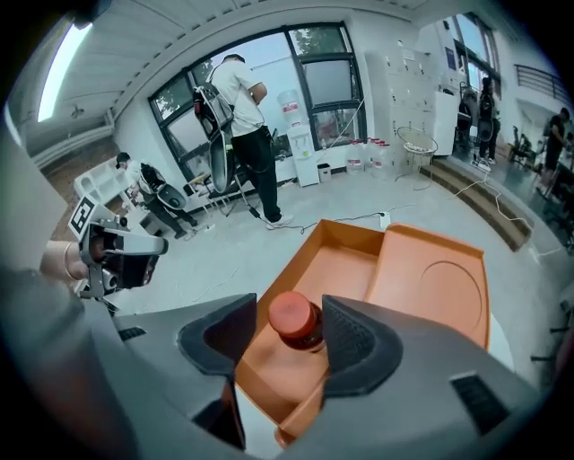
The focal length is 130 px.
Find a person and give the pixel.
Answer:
(238, 118)

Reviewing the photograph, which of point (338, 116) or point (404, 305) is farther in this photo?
point (338, 116)

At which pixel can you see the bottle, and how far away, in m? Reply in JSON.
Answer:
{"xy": [296, 316], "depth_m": 0.081}

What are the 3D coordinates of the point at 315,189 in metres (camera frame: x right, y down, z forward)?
(0.370, -0.594, 1.907)

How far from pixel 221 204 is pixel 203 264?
1.459m

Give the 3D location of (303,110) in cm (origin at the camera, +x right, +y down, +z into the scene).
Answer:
(21.8, -190.6, 173.2)

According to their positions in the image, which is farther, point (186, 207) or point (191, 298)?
point (186, 207)

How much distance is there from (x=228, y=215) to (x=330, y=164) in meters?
1.860

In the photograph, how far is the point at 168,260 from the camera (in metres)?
1.581

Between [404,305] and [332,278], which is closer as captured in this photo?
[404,305]

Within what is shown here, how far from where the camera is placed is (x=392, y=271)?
0.386 feet

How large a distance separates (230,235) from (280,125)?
1.857 metres

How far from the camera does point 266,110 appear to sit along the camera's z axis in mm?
1684

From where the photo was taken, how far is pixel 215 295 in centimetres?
100.4

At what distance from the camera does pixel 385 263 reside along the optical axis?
12.8 centimetres

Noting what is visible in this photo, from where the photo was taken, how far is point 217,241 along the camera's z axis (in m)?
1.576

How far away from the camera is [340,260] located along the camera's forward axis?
22.1cm

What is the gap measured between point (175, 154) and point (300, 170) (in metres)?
2.532

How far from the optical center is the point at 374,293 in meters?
0.110
